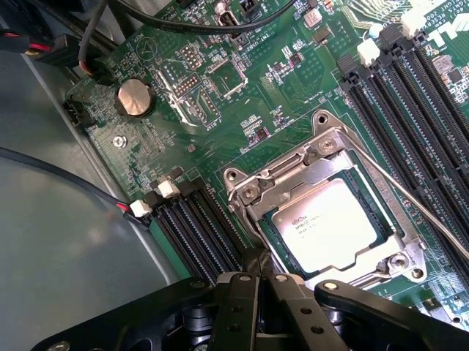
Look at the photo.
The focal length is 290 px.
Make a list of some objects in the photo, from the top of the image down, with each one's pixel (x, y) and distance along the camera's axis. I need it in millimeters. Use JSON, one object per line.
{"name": "black cable", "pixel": [165, 25], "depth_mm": 128}
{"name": "black cable", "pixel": [75, 25], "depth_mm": 169}
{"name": "black cable", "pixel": [85, 42], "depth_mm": 134}
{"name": "green motherboard", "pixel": [243, 102], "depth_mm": 153}
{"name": "black RAM slot", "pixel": [456, 114], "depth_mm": 133}
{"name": "black RAM slot", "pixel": [368, 117], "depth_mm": 141}
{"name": "black RAM slot", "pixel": [400, 124], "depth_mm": 138}
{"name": "silver screw", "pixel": [119, 141], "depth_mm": 171}
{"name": "black RAM slot", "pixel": [462, 143], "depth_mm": 134}
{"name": "silver screw", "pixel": [326, 145], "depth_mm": 142}
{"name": "black RAM slot", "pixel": [205, 235], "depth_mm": 166}
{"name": "black RAM slot", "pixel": [183, 251], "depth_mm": 171}
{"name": "black RAM slot", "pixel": [203, 254], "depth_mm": 169}
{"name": "black RAM slot", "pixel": [231, 263], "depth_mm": 166}
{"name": "silver screw", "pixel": [330, 286], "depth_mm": 103}

